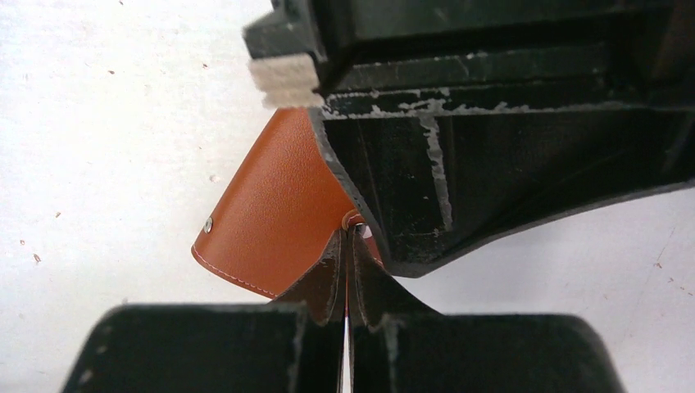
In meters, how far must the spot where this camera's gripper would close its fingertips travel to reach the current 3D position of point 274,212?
0.03

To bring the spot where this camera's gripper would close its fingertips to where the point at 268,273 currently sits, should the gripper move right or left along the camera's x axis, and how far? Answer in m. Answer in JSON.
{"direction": "left", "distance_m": 0.035}

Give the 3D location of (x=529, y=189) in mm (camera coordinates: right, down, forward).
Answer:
(42, -2, 82)

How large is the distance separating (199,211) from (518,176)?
0.13 meters

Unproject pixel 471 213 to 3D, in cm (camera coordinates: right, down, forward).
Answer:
(3.2, 0.4, 9.3)

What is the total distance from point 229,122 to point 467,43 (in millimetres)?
113

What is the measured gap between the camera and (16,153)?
0.14m

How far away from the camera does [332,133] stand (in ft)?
0.23

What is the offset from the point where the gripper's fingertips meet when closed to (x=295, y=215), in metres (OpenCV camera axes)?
(-0.022, -0.009, 0.002)

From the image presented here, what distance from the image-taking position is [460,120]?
7.5cm

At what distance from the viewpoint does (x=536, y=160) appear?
0.08 m

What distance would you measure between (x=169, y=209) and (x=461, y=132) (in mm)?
131

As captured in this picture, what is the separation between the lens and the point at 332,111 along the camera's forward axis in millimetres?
64

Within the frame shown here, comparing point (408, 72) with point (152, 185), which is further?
point (152, 185)

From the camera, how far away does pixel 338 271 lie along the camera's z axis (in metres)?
0.10

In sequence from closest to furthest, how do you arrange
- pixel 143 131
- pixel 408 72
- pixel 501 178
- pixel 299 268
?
pixel 408 72
pixel 501 178
pixel 143 131
pixel 299 268

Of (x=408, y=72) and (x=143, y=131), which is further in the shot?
(x=143, y=131)

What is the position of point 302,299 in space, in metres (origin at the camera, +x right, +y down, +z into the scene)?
(-0.011, 0.023, 0.079)

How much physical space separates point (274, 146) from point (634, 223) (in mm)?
207

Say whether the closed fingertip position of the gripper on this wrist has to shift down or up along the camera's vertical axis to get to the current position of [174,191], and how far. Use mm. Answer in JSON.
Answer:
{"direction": "up", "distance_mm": 19}

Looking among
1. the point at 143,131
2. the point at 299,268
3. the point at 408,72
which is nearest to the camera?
the point at 408,72

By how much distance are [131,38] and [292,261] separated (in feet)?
0.35

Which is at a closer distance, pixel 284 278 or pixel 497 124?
pixel 497 124

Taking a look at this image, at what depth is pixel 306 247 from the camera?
15.7 centimetres

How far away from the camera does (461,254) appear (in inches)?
4.06

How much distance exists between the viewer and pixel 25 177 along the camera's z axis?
0.455 feet

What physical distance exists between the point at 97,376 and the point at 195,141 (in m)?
0.13
